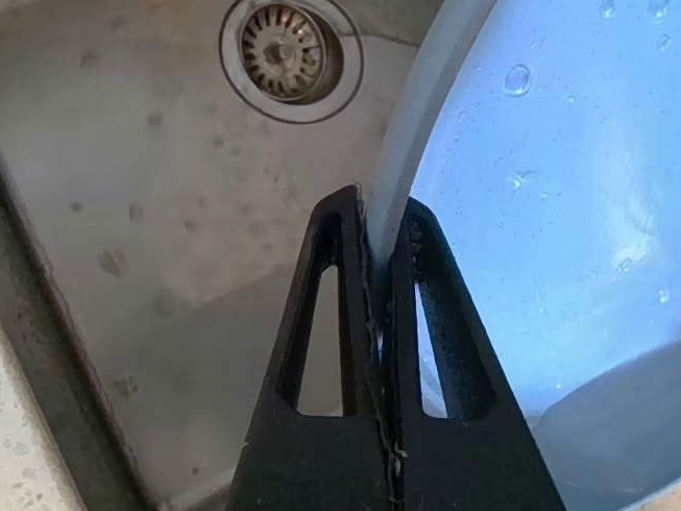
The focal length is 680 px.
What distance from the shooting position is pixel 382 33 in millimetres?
572

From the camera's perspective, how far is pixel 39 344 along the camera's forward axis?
328mm

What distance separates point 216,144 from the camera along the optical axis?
50.6 cm

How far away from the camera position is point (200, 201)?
0.494 metres

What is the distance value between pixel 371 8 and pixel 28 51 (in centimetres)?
27.7

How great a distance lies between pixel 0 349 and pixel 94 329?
0.219 metres

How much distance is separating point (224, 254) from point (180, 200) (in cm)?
5.1

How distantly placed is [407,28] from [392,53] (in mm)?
29

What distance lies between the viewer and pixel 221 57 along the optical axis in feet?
1.703

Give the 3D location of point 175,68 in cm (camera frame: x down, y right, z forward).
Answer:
(-14.2, -12.5, 50.4)

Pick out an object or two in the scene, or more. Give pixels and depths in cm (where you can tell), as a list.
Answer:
- drain strainer (286,51): 54.0 cm
- wet plate (598,203)

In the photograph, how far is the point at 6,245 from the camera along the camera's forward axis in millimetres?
375

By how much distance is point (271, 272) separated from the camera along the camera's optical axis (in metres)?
0.503

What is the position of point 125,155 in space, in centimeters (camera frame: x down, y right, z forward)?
(-7.2, -15.5, 47.9)

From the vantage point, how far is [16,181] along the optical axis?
0.448 m
